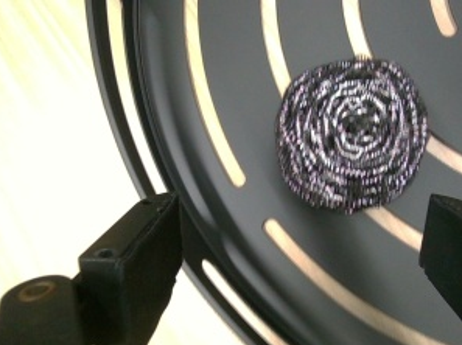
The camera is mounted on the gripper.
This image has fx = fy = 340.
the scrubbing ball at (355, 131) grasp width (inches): 2.2
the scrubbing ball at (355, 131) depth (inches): 4.8
